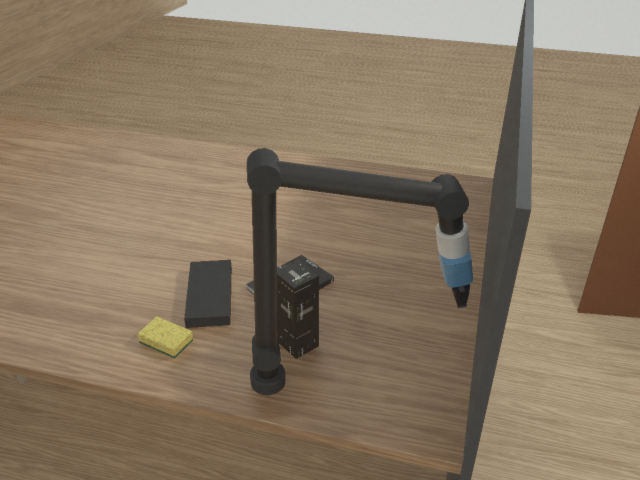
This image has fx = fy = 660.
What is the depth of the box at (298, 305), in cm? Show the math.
True size ≈ 21.7 cm
Endpoints: (298, 260), (298, 357)
Size in pixels = 357 - 260 = 97 px
Depth = focal length * true size / size in pixels = 660 * 21.7 / 97 = 147.6 cm
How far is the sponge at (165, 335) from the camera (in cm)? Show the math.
True size ≈ 7.1 cm
Endpoints: (159, 351), (171, 323)
Size in pixels = sqrt((171 - 159)^2 + (351 - 323)^2) = 30 px
Depth = focal length * true size / size in pixels = 660 * 7.1 / 30 = 156.2 cm
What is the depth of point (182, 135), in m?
4.003
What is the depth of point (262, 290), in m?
1.205
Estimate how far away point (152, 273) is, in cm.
167.8
